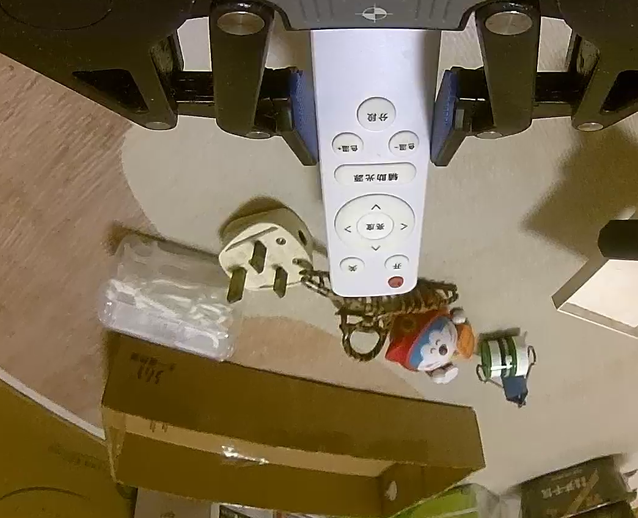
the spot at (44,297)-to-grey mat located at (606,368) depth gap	61 mm.
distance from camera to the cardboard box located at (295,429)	339 mm.
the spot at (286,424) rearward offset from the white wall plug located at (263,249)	94 mm.
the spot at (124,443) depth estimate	468 mm.
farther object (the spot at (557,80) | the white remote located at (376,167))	The white remote located at (376,167).
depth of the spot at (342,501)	511 mm.
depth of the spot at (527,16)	53 mm.
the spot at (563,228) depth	254 mm.
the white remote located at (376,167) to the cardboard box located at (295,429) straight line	260 mm.
